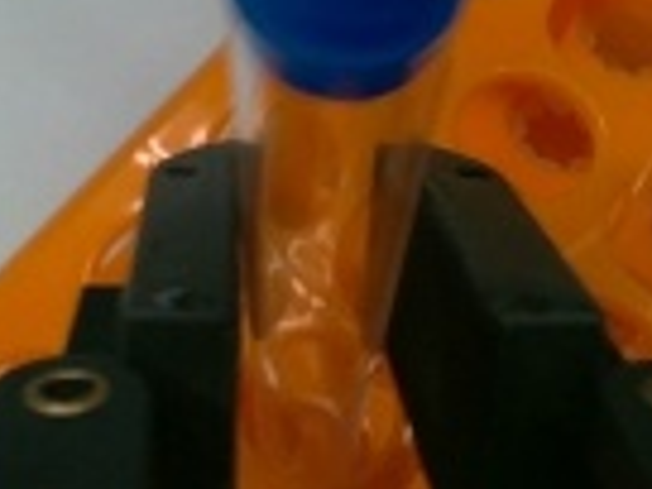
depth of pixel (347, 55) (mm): 54
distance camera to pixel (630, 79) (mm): 143
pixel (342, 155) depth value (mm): 63
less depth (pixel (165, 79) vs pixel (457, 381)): pixel (457, 381)
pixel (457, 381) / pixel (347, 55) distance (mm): 35
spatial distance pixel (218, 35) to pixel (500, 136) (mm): 76
